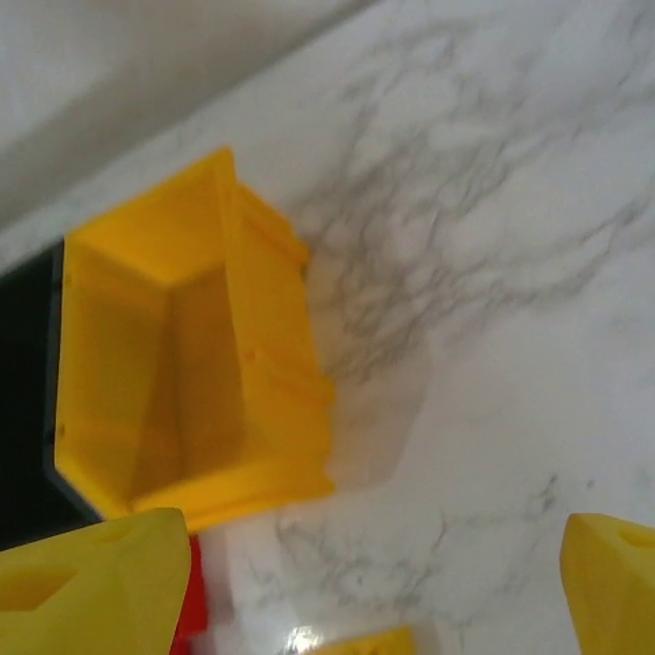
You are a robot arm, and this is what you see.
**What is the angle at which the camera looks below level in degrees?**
54

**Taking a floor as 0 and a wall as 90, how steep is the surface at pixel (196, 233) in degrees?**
81

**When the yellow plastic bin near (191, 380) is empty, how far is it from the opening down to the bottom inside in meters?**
0.07

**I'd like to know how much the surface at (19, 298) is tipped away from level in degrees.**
79

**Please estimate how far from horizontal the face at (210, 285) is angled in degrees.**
3

